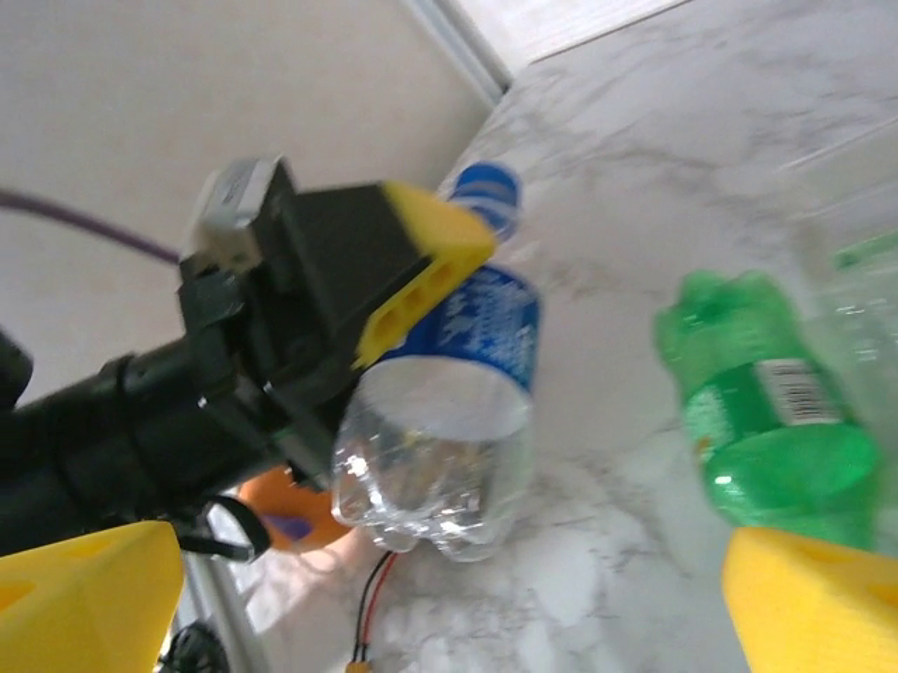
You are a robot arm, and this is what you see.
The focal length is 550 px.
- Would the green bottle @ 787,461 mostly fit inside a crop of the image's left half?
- No
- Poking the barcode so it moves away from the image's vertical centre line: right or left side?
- Left
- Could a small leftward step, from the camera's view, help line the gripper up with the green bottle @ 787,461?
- No
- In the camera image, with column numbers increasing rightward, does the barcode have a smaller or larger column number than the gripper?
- Larger
